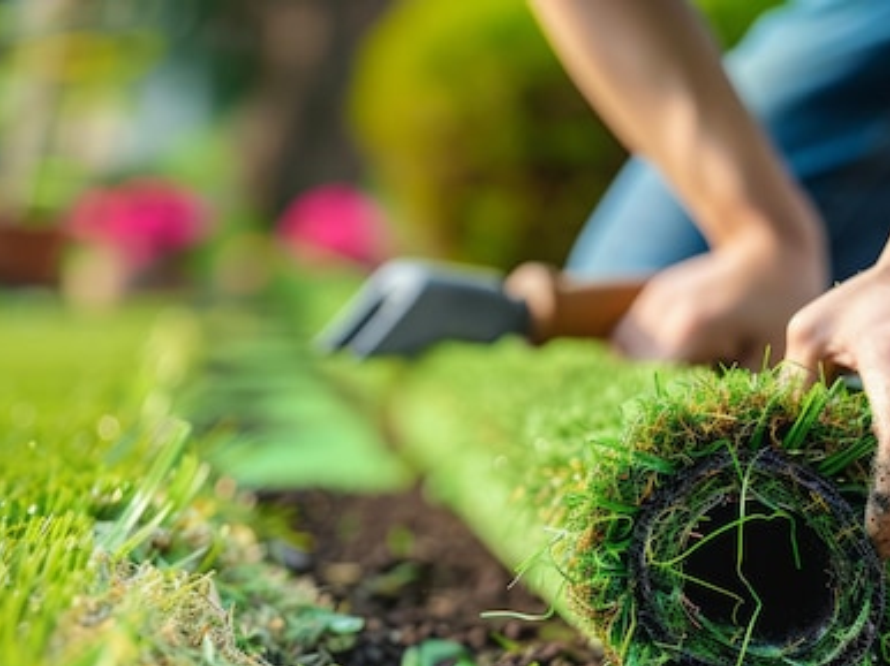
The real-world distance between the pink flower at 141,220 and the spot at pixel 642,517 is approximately 2.59 m.
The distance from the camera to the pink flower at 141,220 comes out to 3.79 m.
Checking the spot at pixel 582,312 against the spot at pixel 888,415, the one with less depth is the spot at pixel 888,415.
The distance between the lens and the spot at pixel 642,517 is 1.33 m.
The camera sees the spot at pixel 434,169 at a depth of 2.62 m.
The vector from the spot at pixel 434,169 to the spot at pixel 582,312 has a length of 0.91 m.
